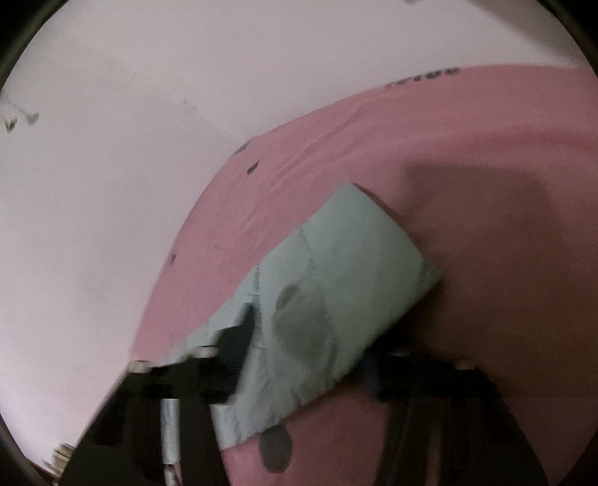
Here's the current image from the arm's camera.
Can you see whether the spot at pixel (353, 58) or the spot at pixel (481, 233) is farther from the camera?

the spot at pixel (353, 58)

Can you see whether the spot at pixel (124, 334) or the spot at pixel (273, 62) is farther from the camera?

the spot at pixel (124, 334)

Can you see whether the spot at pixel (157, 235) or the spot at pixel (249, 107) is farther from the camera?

the spot at pixel (157, 235)

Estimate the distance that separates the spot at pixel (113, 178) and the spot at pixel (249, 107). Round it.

51 cm

